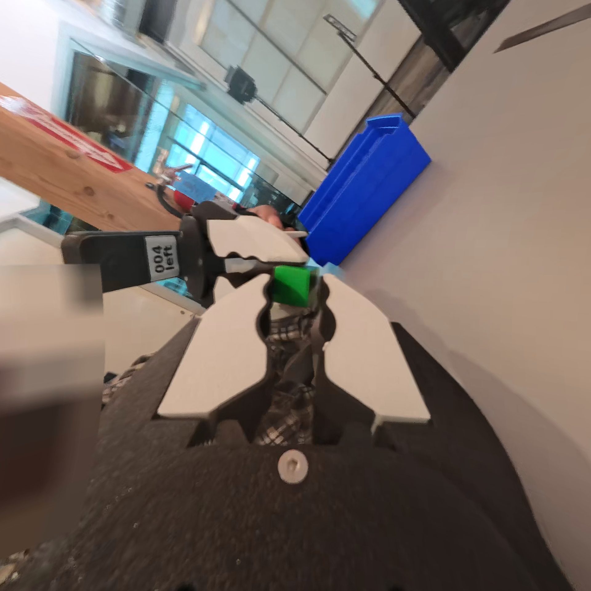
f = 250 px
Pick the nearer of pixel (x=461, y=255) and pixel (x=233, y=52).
pixel (x=461, y=255)

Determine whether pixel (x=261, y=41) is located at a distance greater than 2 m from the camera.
yes

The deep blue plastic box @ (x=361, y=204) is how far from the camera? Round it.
0.5 m

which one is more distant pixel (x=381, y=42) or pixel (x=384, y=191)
pixel (x=381, y=42)

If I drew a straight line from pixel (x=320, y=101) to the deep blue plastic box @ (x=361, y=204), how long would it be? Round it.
5.0 m

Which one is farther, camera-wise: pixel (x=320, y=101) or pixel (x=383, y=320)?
pixel (x=320, y=101)

